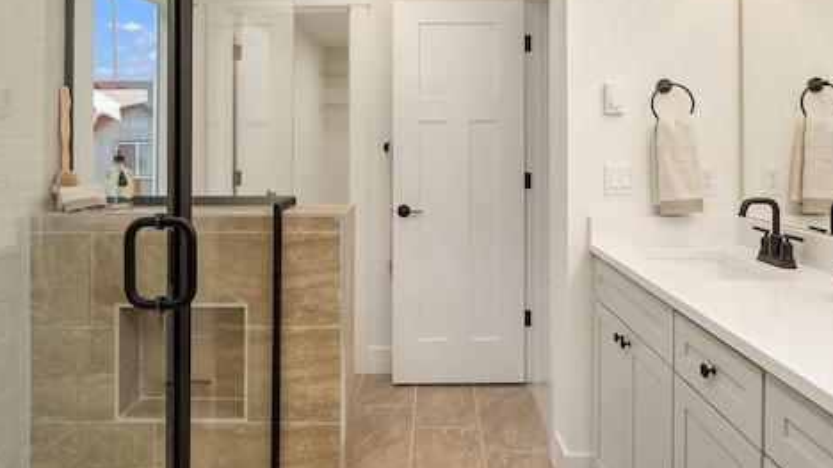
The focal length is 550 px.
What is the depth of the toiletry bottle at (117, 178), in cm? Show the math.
Edges: (118, 151), (122, 204)
Physical size ≈ 11.8 cm
Size in the image = √((122 − 118)² + (204 − 151)²) = 53 px
Distance from the camera = focal length × physical size / size in the image = 550 × 11.8 / 53 = 122.5 cm
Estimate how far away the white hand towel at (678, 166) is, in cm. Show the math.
Edges: (678, 117), (678, 215)
Physical size ≈ 37.4 cm
Size in the image = 215 − 117 = 98 px
Distance from the camera = focal length × physical size / size in the image = 550 × 37.4 / 98 = 209.9 cm
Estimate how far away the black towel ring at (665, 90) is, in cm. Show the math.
Edges: (649, 100), (695, 100)
Physical size ≈ 18.0 cm
Size in the image = 695 − 649 = 46 px
Distance from the camera = focal length × physical size / size in the image = 550 × 18.0 / 46 = 215.2 cm
